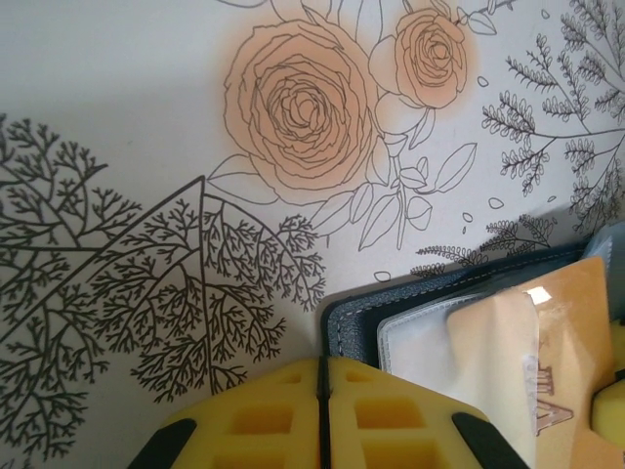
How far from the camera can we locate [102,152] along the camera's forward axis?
2.74 inches

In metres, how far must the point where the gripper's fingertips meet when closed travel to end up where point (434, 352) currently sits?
0.031

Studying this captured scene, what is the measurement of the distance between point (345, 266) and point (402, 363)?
0.029 meters

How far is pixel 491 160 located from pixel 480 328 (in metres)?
0.051

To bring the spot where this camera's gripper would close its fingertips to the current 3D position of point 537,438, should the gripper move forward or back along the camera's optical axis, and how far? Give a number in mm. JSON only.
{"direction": "forward", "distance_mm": 22}

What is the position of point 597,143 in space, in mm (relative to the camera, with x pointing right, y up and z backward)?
(107, 35, -143)

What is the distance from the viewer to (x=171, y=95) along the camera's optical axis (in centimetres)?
7.4

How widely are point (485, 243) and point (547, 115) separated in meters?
0.051

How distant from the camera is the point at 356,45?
0.092 meters

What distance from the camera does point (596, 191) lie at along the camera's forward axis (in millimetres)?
145

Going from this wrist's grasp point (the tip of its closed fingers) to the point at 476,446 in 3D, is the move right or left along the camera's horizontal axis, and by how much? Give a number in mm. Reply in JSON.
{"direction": "right", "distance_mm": 21}

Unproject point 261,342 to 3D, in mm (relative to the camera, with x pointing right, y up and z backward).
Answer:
(-13, -25, -87)

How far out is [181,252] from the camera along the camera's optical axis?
0.078m

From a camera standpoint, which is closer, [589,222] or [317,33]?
[317,33]

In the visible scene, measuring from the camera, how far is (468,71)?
0.109 metres

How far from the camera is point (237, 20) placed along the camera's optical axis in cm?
7.9

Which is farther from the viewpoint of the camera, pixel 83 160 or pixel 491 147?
pixel 491 147

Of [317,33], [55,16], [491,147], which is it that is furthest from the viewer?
[491,147]

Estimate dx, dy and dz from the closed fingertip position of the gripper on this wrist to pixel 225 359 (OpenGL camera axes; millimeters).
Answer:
(-22, 7, 10)

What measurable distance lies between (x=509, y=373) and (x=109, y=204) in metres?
0.110

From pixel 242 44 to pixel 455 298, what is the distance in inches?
3.29

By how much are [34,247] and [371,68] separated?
0.269 ft

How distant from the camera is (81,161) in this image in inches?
2.69

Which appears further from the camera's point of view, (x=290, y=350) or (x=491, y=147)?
(x=491, y=147)

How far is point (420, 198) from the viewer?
0.105m

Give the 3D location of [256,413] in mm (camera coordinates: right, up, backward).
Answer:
(-11, -33, -70)

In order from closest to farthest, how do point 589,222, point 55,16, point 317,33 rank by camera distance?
point 55,16 → point 317,33 → point 589,222
